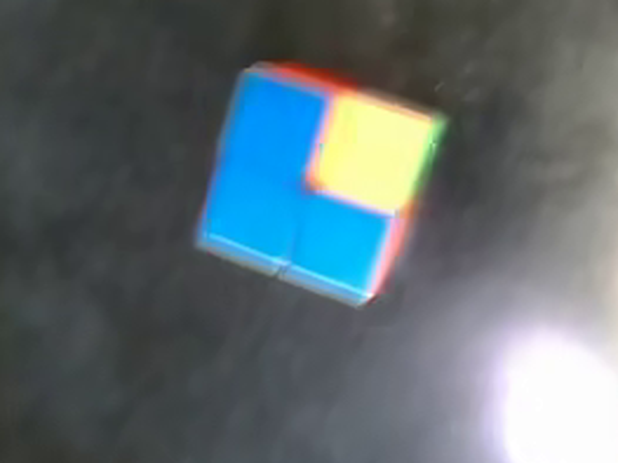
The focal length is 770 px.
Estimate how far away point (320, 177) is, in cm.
20.7
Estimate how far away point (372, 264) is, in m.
0.210
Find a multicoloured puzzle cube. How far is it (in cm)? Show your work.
Position in the image: (323, 158)
Opposite edges: (218, 147), (409, 214)
Span in pixels = sqrt((409 - 218)^2 + (214 - 147)^2) = 202 px
Real span: about 5.5 cm
Depth = focal length * real span / span in pixels = 770 * 5.5 / 202 = 21.0 cm
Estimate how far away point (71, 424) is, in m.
0.277
